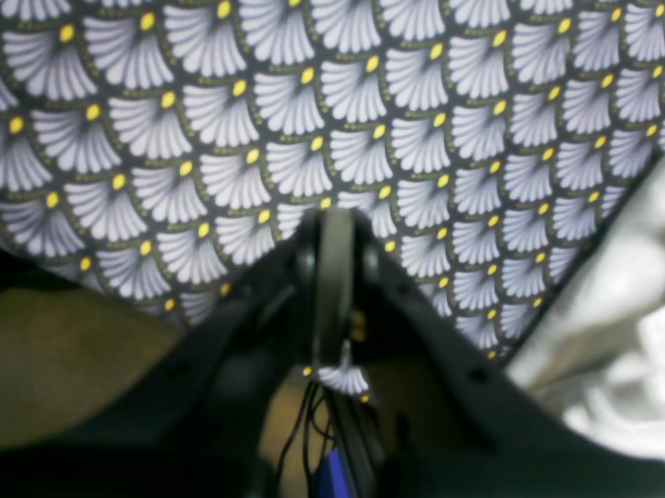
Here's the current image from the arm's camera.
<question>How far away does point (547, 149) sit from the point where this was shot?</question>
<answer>18.4 cm</answer>
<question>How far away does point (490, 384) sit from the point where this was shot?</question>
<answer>6.3 cm</answer>
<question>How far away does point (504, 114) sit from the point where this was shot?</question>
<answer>17.5 cm</answer>
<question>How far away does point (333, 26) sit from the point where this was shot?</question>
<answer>15.1 cm</answer>
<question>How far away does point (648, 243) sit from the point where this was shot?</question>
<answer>20.1 cm</answer>
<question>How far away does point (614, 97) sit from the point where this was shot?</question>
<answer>18.1 cm</answer>
